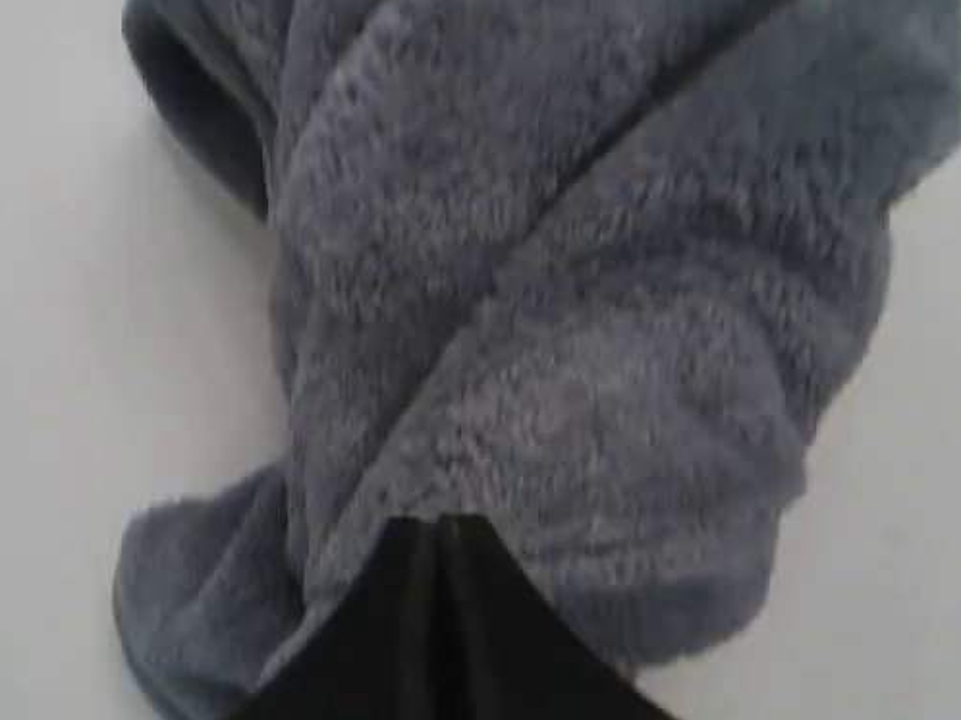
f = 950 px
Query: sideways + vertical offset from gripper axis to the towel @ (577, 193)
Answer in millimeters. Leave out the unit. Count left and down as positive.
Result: [-25, -43]
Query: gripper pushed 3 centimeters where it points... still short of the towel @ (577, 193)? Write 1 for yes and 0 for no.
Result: 1
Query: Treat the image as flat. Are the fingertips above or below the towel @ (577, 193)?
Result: below
